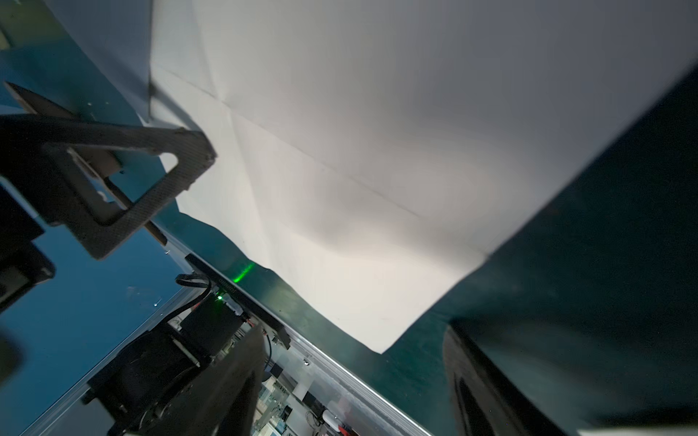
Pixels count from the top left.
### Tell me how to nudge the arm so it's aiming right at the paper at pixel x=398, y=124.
right by 11 millimeters, up by 78 millimeters

